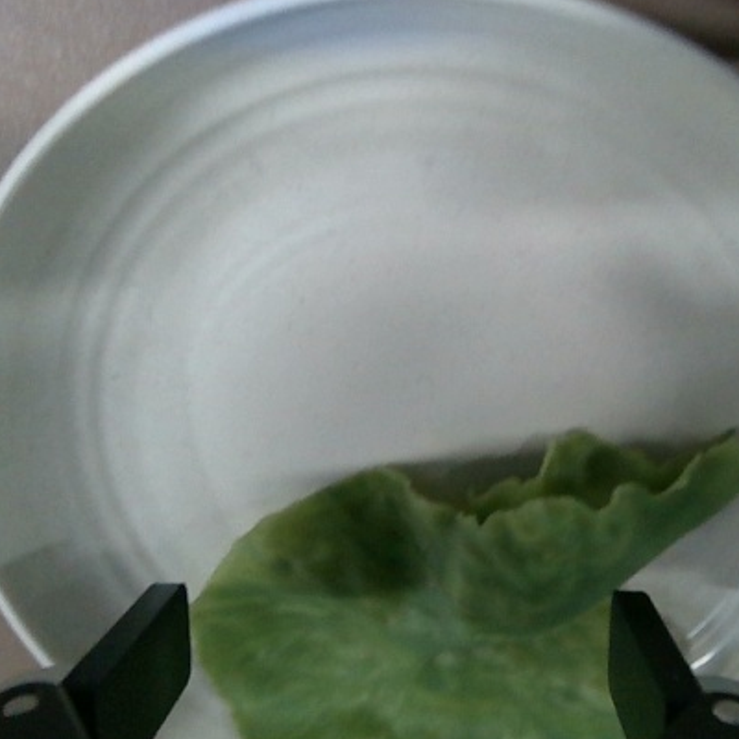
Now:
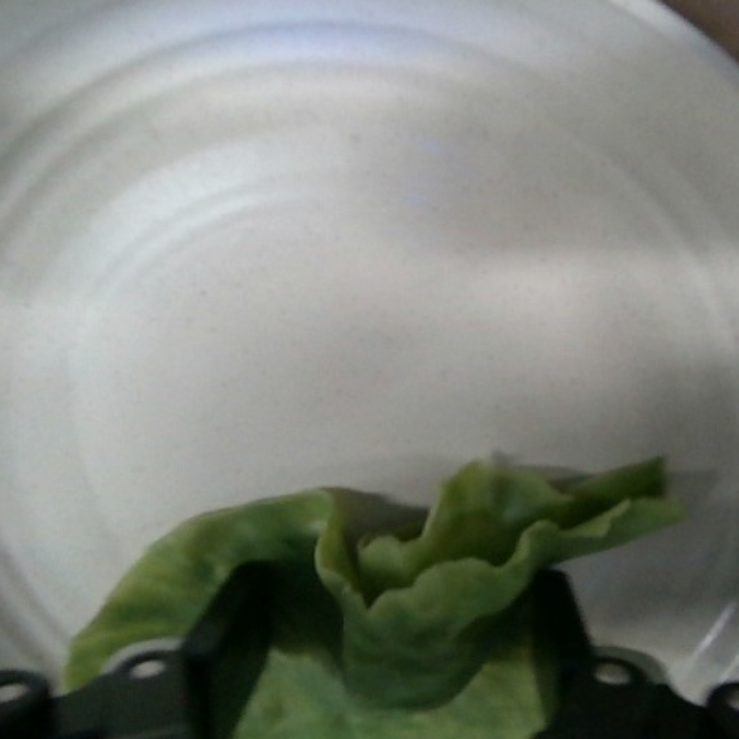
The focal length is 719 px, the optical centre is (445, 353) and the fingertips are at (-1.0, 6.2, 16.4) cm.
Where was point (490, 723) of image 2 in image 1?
[566, 664]
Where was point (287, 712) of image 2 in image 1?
[381, 661]
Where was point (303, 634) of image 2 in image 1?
[397, 593]
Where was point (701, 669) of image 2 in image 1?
out of view
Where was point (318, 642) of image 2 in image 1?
[413, 595]
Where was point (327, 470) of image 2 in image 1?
[412, 447]
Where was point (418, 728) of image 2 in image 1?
[499, 671]
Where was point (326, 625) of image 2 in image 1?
[417, 582]
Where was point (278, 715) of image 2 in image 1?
[373, 664]
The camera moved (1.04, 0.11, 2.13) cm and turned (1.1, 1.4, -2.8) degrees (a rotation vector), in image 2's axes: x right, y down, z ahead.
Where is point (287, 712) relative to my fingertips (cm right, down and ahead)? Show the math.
Same point in image 1: (381, 661)
Lens distortion: small
With the camera's turn undone = (381, 661) rotated by (-1.1, -1.4, 2.8) degrees = (347, 674)
Disparity in x = 347 - 287 = 60 px
Pixels from centre = 347 - 445 = -98 px
Depth = (focal length * move right - pixels from centre * move ahead) / disparity = (719 * 1.04 - (-98) * 2.13) / 60 = (747.76 - (-208.74)) / 60 = 956.5 / 60 = 15.9 cm
Right of the camera = (x - centre x) * depth / focal length = (287 - 445) * 15.9 / 719 = -3.5 cm
Down from the camera = (y - centre y) * depth / focal length = (712 - 353) * 15.9 / 719 = 7.9 cm
From the fingertips = (right, down, depth) - fingertips = (-3.5, 7.9, 15.9) - (-1.0, 6.2, 16.4) = (-2.5, 1.7, -0.5) cm
Between the fingers? maybe
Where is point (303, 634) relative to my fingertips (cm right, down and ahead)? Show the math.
Same point in image 1: (397, 593)
Lens distortion: small
With the camera's turn undone = (397, 593) rotated by (-1.1, -1.4, 2.8) degrees = (367, 606)
Disparity in x = 367 - 303 = 64 px
Pixels from centre = 367 - 445 = -78 px
Depth = (focal length * move right - pixels from centre * move ahead) / disparity = (719 * 1.04 - (-78) * 2.13) / 64 = (747.76 - (-166.14)) / 64 = 913.9 / 64 = 14.3 cm
Right of the camera = (x - centre x) * depth / focal length = (303 - 445) * 14.3 / 719 = -2.8 cm
Down from the camera = (y - centre y) * depth / focal length = (634 - 353) * 14.3 / 719 = 5.6 cm
From the fingertips = (right, down, depth) - fingertips = (-2.8, 5.6, 14.3) - (-1.0, 6.2, 16.4) = (-1.8, -0.6, -2.1) cm
Between the fingers? yes
